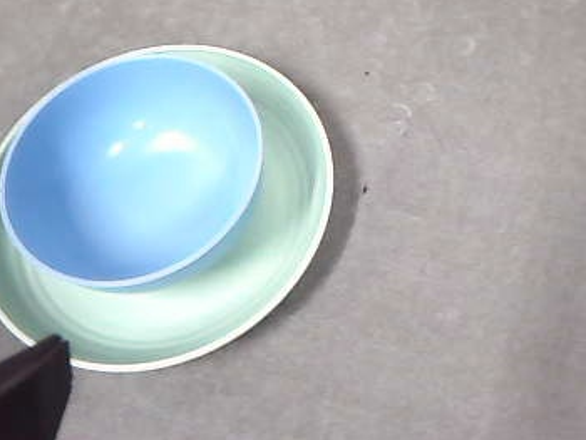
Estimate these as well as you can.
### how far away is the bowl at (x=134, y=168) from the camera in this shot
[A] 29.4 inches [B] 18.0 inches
[B] 18.0 inches

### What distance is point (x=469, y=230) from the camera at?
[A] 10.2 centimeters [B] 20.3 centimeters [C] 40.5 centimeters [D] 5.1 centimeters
[C] 40.5 centimeters

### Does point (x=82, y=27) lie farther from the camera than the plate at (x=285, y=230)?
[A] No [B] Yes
[B] Yes

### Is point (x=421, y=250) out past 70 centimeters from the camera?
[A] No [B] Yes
[A] No

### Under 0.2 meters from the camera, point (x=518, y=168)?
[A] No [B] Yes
[A] No

